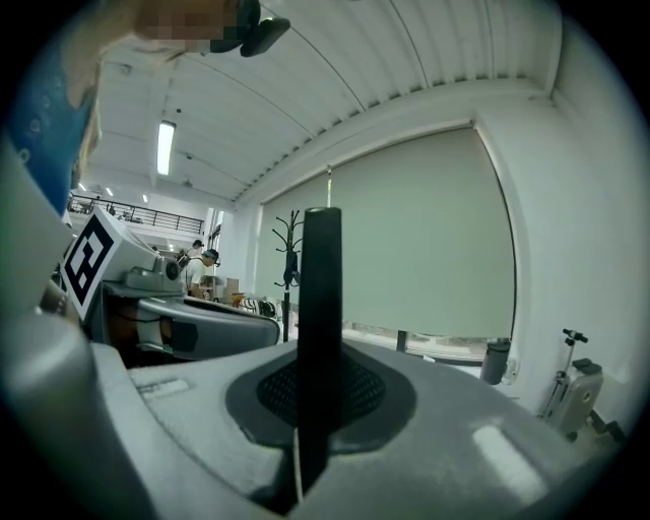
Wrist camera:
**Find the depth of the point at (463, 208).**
1.01 m

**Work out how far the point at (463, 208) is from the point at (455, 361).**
1.31 m

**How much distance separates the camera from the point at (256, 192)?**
2.78 m

